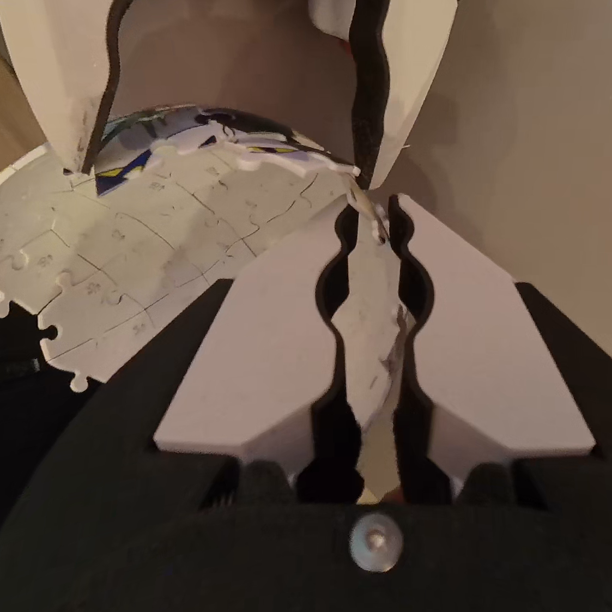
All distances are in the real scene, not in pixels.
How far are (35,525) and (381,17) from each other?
113mm

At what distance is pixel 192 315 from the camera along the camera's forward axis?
0.299 ft

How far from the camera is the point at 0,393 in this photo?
25.8cm

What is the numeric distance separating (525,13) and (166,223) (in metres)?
0.146

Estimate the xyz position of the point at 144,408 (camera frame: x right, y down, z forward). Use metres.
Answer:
(-0.024, 0.015, 0.076)

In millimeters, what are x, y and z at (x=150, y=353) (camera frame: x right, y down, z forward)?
(-26, 7, 85)

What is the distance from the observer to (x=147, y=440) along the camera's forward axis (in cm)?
7.2

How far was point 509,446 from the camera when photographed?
63 mm

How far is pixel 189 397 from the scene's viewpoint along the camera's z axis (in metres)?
0.077

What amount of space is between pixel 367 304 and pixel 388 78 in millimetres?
65

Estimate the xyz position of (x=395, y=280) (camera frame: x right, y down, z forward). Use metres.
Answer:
(0.028, -0.008, 0.129)

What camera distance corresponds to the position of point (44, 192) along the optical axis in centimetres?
13.0

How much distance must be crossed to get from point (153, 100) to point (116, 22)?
15.4 centimetres

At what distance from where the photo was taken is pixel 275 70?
0.188 meters

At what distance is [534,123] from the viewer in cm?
14.3

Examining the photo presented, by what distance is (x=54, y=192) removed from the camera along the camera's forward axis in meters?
0.131
